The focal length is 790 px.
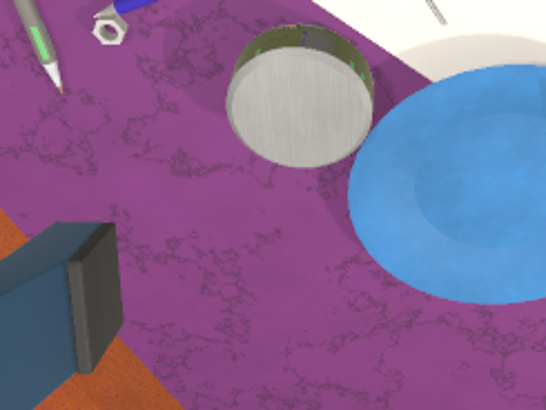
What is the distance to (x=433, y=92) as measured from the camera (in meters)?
0.457

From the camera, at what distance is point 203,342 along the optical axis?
661mm

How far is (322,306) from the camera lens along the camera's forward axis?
24.32 inches

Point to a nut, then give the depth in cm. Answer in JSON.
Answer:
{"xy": [105, 34], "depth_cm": 47.5}

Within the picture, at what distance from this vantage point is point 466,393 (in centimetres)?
67.3

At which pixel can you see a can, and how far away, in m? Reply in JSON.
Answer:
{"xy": [301, 96], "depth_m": 0.449}

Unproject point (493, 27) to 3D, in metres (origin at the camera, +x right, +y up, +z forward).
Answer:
(0.128, 0.103, 0.442)

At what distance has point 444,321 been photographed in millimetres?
615

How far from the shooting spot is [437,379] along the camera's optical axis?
665 mm

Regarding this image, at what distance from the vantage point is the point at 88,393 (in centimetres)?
183.3

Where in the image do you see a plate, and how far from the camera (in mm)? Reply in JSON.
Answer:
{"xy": [504, 183], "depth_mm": 512}

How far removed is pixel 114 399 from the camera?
1841mm
